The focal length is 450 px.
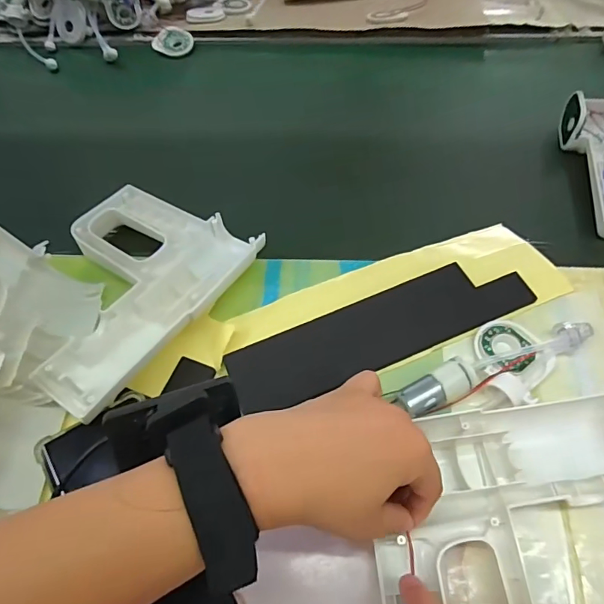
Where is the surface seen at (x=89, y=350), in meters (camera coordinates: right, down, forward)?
(-0.165, 0.037, 0.352)

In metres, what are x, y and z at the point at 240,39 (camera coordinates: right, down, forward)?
(-0.090, -0.387, 0.669)

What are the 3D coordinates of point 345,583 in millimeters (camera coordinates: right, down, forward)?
(27, 176, 285)

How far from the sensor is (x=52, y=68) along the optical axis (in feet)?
2.12

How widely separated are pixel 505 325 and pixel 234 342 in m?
0.22

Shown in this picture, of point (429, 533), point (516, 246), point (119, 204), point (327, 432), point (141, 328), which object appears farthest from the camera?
point (119, 204)

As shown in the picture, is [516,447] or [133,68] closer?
[516,447]

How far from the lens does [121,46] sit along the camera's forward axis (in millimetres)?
654

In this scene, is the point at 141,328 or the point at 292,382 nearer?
the point at 141,328

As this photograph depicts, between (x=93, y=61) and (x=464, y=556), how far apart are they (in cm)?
75.6

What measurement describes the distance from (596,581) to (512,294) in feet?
0.69

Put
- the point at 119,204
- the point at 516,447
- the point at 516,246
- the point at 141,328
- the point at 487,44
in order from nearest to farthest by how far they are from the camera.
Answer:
the point at 516,447 < the point at 141,328 < the point at 516,246 < the point at 119,204 < the point at 487,44

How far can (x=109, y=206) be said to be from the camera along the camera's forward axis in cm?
45.3

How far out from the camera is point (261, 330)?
0.38 metres

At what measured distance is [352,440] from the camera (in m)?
0.23

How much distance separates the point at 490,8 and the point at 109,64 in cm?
59.2

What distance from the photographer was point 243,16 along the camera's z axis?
676mm

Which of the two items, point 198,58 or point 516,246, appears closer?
point 516,246

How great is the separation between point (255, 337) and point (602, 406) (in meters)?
0.26

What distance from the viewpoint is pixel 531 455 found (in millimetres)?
315

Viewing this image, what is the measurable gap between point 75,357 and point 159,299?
0.07 metres

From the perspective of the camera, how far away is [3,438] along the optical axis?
316mm

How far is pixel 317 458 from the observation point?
0.715ft
